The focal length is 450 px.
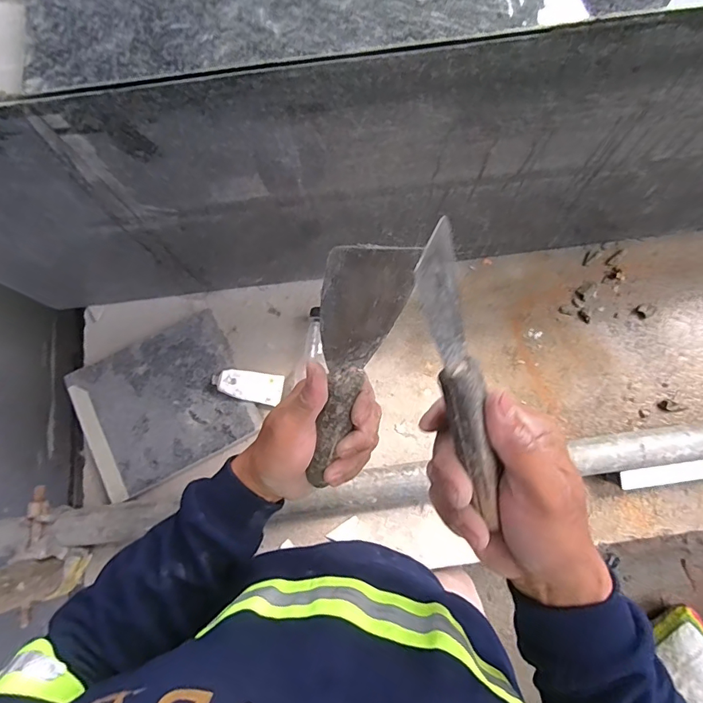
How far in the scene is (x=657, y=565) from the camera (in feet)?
4.361

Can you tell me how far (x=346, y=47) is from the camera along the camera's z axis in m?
0.327

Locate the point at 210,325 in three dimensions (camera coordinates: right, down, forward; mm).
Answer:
(-217, -39, 690)

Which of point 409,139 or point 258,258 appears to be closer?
point 409,139

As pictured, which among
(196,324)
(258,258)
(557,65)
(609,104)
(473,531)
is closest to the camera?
(473,531)

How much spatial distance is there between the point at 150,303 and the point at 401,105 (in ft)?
1.648

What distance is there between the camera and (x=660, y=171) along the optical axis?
1.764 feet

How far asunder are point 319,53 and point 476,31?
11.5 cm

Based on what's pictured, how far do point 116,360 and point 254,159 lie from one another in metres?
0.415

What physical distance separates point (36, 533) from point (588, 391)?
31.17 inches

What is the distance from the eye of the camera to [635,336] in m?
0.693

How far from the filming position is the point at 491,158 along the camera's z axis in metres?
0.468

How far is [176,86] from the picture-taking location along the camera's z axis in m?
0.335

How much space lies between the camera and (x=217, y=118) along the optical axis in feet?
1.213

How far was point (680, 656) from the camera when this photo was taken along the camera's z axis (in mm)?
1127

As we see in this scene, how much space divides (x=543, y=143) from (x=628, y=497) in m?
0.492

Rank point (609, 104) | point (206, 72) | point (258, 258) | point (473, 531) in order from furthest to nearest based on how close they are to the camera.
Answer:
point (258, 258) → point (609, 104) → point (206, 72) → point (473, 531)

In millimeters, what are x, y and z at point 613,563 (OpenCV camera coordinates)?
(780, 632, 1333)

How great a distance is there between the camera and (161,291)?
69.5 cm

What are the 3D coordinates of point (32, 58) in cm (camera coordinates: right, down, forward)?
(-23.5, -21.6, 33.0)

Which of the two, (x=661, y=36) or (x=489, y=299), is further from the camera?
(x=489, y=299)

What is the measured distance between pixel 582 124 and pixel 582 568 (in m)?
0.396

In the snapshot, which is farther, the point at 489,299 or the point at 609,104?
the point at 489,299
